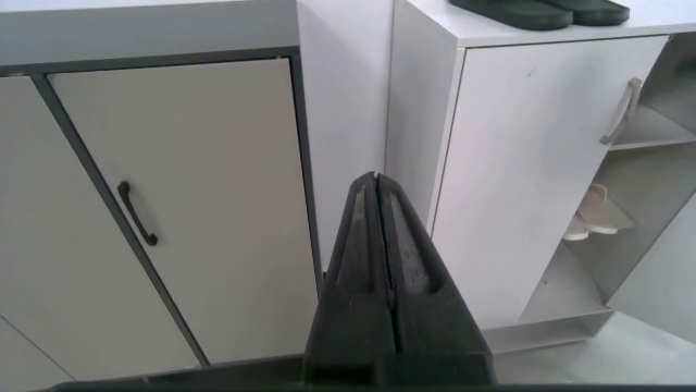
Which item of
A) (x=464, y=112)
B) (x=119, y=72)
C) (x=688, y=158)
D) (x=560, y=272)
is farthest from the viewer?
(x=560, y=272)

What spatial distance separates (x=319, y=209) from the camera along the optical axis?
86.7 cm

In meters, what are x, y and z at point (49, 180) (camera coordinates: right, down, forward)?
(-0.352, -0.024, 0.409)

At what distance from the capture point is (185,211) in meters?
0.471

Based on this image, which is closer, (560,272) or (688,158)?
(688,158)

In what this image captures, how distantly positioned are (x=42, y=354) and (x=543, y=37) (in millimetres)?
914

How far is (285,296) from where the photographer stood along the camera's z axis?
618 mm

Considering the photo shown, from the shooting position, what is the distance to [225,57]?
14.17 inches

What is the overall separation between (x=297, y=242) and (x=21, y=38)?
1.328 feet

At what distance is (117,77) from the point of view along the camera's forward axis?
354 millimetres

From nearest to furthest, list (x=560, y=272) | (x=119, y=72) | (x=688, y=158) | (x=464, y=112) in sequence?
(x=119, y=72) < (x=464, y=112) < (x=688, y=158) < (x=560, y=272)

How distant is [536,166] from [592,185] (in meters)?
0.380

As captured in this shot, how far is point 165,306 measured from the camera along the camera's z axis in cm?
58.6

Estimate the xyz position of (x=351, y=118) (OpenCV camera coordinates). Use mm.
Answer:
(6, -168, 725)

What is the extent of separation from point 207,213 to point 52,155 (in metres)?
0.179

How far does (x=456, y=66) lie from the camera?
39.4cm

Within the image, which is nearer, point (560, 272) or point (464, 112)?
point (464, 112)

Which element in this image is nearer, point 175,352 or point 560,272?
point 175,352

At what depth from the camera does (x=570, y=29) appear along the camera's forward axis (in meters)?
0.386

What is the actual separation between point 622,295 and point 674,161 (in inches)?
12.38

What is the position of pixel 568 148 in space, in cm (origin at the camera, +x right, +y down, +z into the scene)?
(30.5, -7.2, 48.9)

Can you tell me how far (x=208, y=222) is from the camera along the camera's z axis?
487 millimetres

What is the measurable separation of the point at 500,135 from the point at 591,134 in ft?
0.439
